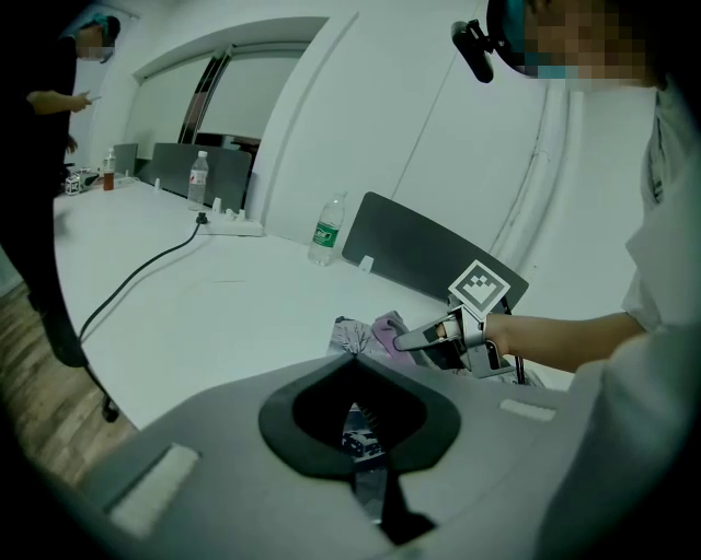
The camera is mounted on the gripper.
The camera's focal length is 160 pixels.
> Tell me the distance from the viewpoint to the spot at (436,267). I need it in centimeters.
about 55.0 cm
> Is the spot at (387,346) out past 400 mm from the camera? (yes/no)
no
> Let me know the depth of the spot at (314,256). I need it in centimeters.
about 47.1 cm
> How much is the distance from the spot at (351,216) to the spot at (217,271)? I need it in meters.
about 0.487 m
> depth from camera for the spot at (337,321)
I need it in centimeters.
about 31.0 cm
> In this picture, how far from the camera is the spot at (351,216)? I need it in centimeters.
about 62.1 cm
